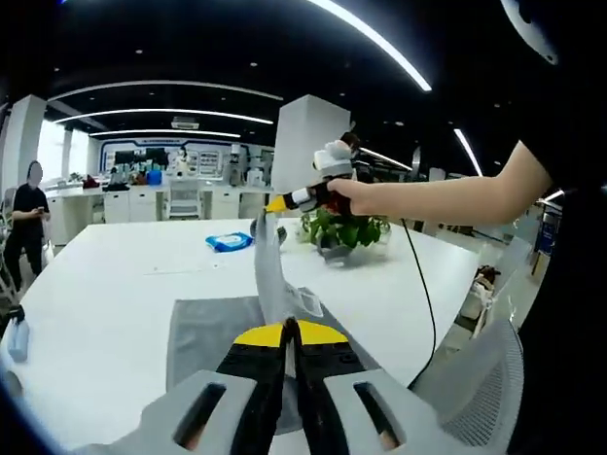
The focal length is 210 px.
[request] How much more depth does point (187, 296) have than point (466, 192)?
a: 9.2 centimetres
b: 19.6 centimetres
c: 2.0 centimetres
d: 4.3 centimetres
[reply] b: 19.6 centimetres
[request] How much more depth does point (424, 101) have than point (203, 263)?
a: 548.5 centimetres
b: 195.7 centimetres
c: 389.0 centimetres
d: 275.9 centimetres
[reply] b: 195.7 centimetres
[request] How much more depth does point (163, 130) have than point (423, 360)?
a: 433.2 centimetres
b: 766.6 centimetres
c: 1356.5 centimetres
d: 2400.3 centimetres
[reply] a: 433.2 centimetres
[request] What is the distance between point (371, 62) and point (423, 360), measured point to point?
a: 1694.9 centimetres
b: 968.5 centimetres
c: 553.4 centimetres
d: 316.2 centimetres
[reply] d: 316.2 centimetres
